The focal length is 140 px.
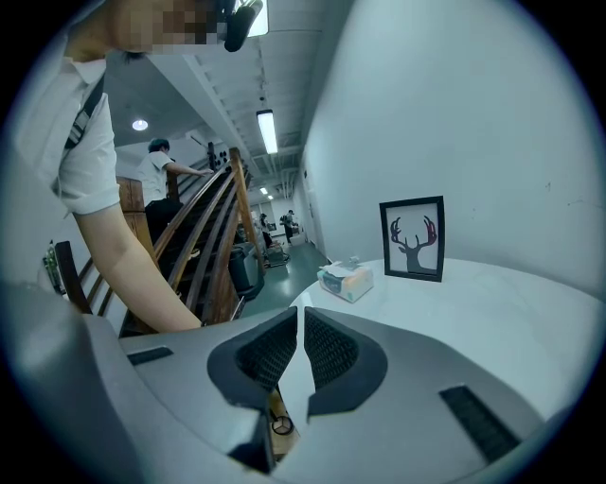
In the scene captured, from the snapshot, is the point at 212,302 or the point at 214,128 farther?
the point at 214,128

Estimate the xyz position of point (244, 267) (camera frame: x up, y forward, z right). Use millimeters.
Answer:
(-356, 1773, -751)

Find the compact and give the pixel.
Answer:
[281, 425]

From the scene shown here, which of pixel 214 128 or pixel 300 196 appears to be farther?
pixel 300 196

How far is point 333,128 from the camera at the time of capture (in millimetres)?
1121

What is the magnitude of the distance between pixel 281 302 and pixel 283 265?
132.5 centimetres

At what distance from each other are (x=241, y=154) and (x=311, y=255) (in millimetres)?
2628

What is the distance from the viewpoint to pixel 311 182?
8.676 ft

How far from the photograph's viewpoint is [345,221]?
4.861 ft

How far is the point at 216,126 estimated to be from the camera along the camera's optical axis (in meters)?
1.463

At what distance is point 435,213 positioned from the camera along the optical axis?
248 mm

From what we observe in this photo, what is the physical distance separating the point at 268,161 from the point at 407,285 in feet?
12.004

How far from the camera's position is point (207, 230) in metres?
1.577

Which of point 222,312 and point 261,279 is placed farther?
point 261,279

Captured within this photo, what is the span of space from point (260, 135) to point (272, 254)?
7.834 feet

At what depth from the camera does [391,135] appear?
54.8 centimetres

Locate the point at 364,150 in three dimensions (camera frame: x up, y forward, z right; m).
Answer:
(0.601, 0.820, 0.410)

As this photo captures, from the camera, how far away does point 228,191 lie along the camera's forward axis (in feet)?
6.525
